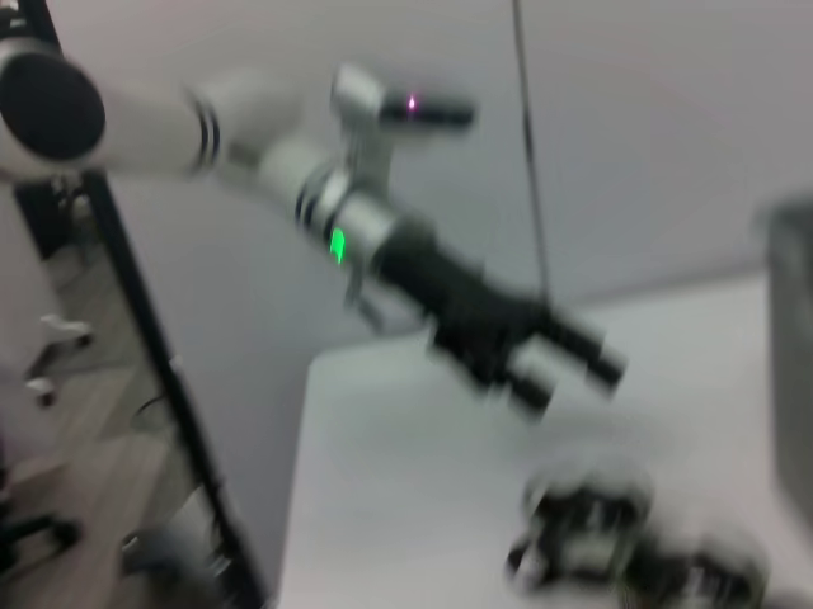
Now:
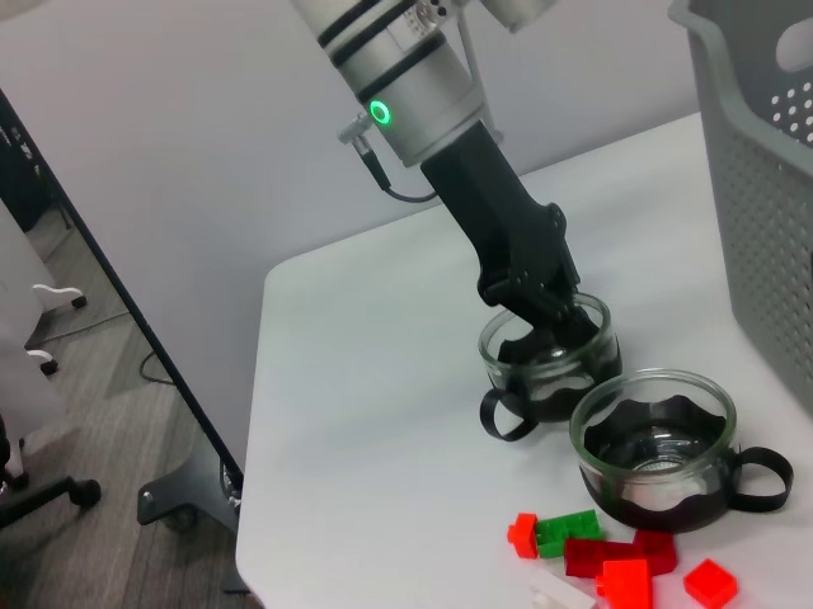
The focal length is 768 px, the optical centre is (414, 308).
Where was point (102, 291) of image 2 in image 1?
[110, 332]
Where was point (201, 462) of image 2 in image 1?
[188, 519]
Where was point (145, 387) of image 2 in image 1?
[140, 434]
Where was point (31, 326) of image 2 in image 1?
[31, 356]
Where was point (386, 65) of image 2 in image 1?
moved
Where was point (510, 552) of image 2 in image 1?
out of view
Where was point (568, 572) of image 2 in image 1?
out of view
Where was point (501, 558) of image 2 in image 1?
out of view
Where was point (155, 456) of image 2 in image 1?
[141, 505]
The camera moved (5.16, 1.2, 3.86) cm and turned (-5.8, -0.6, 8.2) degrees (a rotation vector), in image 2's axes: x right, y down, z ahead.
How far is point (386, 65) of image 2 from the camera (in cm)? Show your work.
Same point in image 1: it moved, so can't triangulate
Depth: about 35.6 cm
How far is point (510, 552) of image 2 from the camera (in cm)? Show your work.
Same point in image 1: out of view, so can't triangulate
Depth: about 38.8 cm
